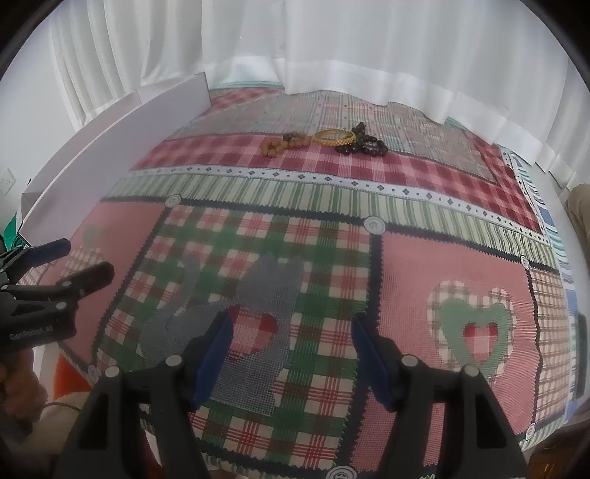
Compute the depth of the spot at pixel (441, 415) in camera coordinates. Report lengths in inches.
Around 4.7 inches.

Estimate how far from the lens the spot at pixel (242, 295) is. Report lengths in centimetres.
Around 18.8 centimetres.

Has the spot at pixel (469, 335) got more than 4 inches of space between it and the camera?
Yes.

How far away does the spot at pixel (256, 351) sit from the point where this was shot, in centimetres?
Around 16.2 centimetres.

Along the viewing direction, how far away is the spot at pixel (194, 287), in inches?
Around 7.6 inches.

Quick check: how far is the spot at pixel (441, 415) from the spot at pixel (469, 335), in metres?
Around 0.078 metres.

